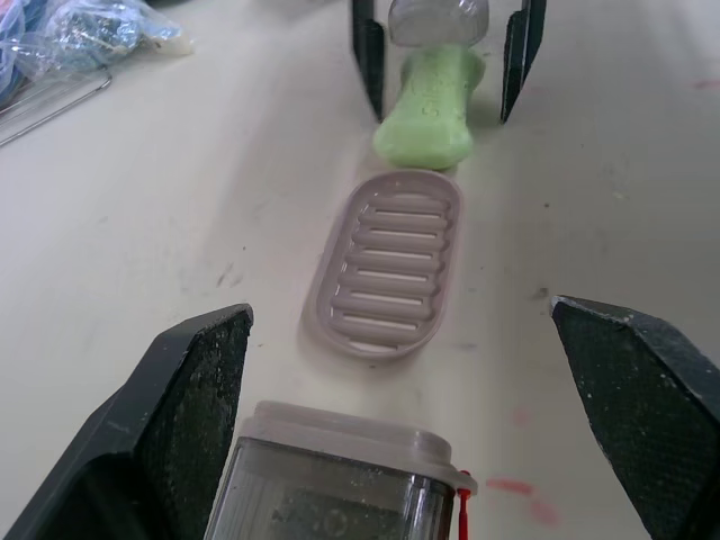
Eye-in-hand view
Of the surface at (228,316) and the surface at (369,93), the more distant from the viewpoint is the surface at (369,93).
The surface at (304,466) is at a depth of 4.7 inches.
Of the surface at (163,425) and the surface at (460,309), the one sitting further away is the surface at (460,309).
The depth of the surface at (342,153) is 9.9 inches.
The depth at the surface at (252,239) is 9.1 inches.
Measured in 3D, the distance from the surface at (460,309) to the surface at (163,425) is 5.5 inches.
